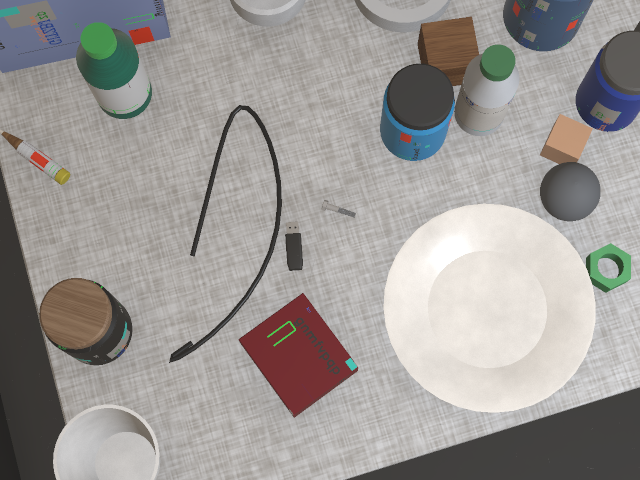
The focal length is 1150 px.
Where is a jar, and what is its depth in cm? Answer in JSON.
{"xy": [85, 321], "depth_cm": 98.8}
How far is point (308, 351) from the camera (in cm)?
106.0
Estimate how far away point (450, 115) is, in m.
1.054
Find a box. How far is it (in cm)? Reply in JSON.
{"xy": [298, 355], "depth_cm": 105.9}
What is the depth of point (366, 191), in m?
1.126
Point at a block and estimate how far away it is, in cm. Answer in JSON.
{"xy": [448, 46], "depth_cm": 110.7}
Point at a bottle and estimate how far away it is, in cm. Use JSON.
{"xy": [113, 71], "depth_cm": 104.5}
